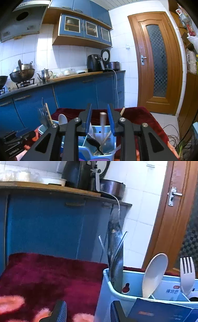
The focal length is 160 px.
**Question:** Quick check: how far is the red blanket seen at (41,282) from the point at (149,201)? Round it. Tell me briefly.
**Answer:** Just about 1.36 meters.

**Question:** Work out how much farther the point at (163,176) lies from the camera than the point at (6,219) does. Round it. Tell me briefly.
**Answer:** Roughly 0.88 meters farther from the camera.

**Question:** Is the distance from the camera to the red blanket seen at (41,282) greater than the distance to the point at (149,201)?
**Answer:** no

**Question:** what depth is the point at (94,208) at
Round it. Tell me briefly.
**Answer:** Somewhere near 0.96 meters.

**Question:** What's the depth to the point at (133,279)? Round it. Tell me briefly.
**Answer:** Around 0.20 meters.

